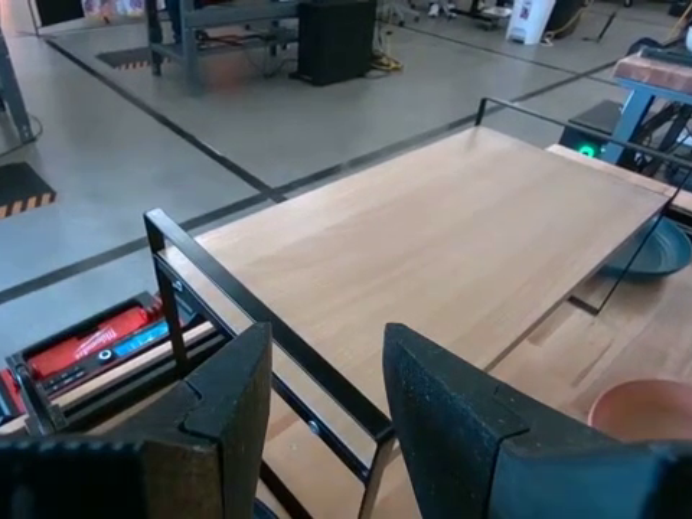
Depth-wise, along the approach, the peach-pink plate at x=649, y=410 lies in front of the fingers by 24cm.
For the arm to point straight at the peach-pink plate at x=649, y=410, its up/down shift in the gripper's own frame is 21cm down.
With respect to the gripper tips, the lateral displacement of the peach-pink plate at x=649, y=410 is 31cm to the right.
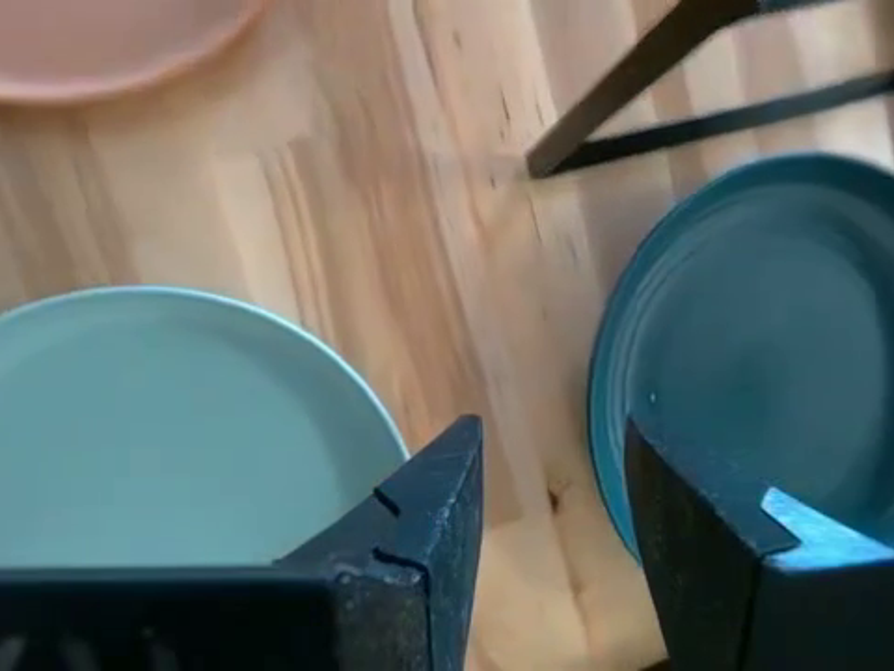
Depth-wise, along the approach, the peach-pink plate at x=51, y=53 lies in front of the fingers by 13cm.
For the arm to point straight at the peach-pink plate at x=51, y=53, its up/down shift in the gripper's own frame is 7cm up.
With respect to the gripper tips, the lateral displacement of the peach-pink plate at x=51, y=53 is 17cm to the left.
